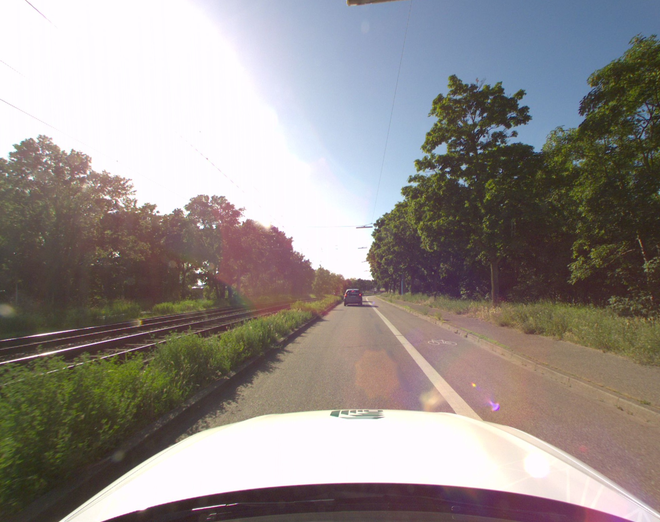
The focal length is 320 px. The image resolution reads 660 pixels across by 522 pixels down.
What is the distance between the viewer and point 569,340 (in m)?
7.88

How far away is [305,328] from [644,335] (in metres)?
9.62

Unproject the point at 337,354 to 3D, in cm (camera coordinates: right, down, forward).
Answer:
(20, 212, 723)

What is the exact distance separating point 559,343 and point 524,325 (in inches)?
79.6

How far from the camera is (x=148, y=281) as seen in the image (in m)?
37.2

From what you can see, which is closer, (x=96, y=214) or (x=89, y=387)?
(x=89, y=387)

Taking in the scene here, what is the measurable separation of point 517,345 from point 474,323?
4.44 m

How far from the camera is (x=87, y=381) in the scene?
3.18m

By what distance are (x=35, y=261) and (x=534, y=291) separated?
35.0 m

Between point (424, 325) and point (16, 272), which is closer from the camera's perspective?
point (424, 325)

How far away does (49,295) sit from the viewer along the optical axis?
2686cm

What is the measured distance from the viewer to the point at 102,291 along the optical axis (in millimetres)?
35167

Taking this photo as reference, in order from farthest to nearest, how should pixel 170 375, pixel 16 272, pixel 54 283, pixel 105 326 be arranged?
pixel 54 283, pixel 16 272, pixel 105 326, pixel 170 375

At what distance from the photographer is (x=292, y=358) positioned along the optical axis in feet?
23.2

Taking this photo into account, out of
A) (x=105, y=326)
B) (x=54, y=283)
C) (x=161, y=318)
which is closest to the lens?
(x=105, y=326)

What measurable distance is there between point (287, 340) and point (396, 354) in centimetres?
341

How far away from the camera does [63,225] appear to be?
2681cm

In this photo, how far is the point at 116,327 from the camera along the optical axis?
1250cm

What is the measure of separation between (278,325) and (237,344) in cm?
378

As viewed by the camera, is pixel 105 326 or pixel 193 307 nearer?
pixel 105 326

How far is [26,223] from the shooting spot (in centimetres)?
2764

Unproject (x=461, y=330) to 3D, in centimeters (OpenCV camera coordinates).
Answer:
(449, 234, 1049)

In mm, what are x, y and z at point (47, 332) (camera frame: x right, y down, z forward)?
(-8802, 2241, 10623)
